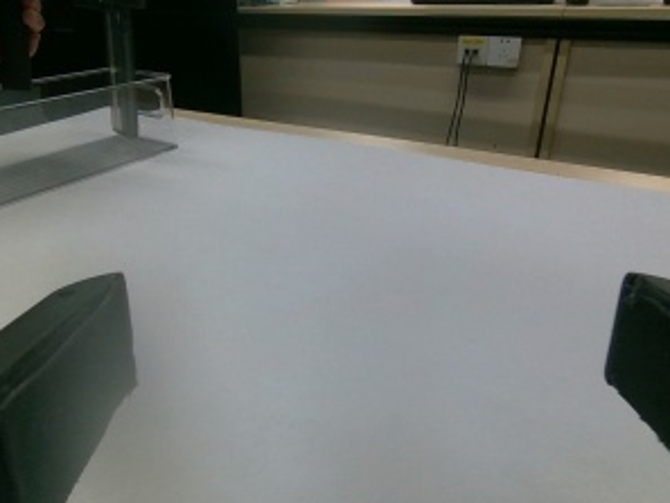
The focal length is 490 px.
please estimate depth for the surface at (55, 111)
39.6 cm
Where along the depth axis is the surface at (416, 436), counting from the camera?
18.5 cm
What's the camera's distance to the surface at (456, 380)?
21.1 cm
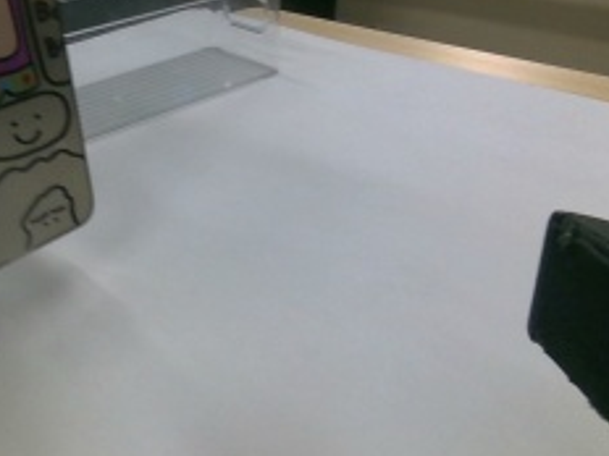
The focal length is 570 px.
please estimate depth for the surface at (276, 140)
36.1 cm
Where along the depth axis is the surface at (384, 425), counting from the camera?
19.7 cm
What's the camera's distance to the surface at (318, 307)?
24.0 cm
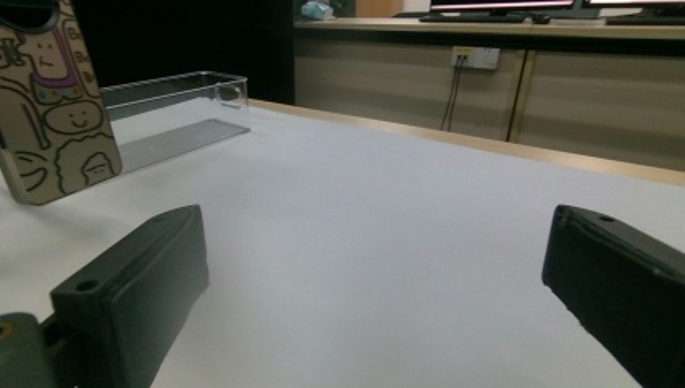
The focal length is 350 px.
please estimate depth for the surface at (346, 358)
18.1 cm
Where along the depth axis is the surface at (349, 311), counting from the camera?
20.8 cm
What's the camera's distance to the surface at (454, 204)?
31.3 cm
